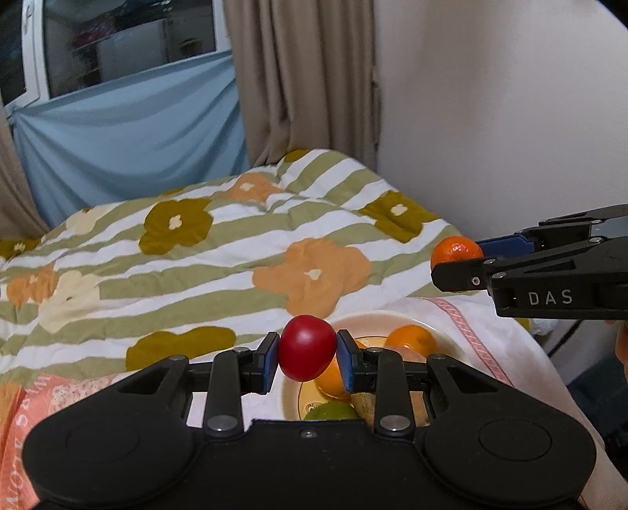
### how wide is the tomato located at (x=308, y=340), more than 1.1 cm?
yes

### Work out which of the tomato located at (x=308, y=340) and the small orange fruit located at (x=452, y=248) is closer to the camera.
the tomato

